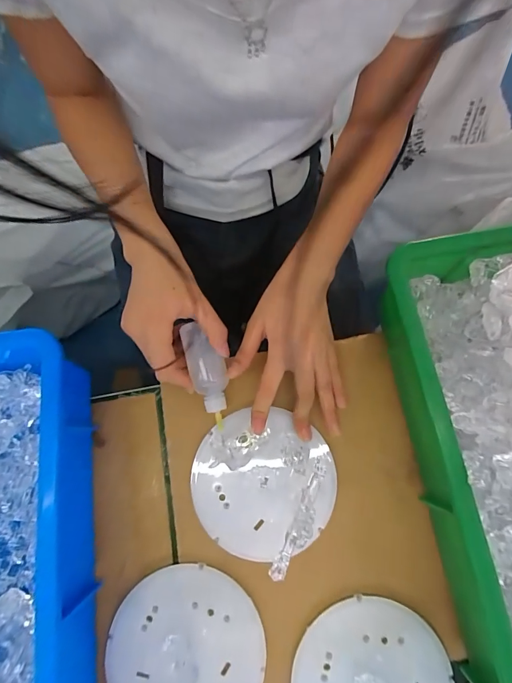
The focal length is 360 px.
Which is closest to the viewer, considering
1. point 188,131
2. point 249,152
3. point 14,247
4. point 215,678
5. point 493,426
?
point 493,426

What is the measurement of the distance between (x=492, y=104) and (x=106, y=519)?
36.86 inches

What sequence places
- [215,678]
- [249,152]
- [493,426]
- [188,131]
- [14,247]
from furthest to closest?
[14,247] → [249,152] → [188,131] → [215,678] → [493,426]

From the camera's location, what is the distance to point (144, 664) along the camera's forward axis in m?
0.298

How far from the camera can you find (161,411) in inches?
13.98

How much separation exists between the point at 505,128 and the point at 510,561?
74.9cm

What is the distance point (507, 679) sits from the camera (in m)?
0.227

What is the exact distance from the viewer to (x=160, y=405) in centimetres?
35.7

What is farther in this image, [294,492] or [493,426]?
[294,492]

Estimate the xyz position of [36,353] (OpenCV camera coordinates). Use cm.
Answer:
(-16.9, 0.9, 27.7)

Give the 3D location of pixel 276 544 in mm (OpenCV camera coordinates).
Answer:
(18, 179, 317)

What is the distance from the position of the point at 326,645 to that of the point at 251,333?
27.4 cm

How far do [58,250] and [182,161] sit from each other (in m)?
0.568

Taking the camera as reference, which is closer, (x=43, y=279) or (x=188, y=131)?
(x=188, y=131)

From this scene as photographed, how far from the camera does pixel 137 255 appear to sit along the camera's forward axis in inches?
12.87

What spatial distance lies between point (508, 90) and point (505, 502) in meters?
0.776

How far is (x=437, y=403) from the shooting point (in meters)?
0.268

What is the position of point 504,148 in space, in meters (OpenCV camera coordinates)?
(0.470, -0.366, 0.680)

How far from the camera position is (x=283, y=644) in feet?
0.999

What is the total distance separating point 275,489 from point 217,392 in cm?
10.1

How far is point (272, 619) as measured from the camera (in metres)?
0.309

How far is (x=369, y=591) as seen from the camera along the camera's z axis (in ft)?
1.023
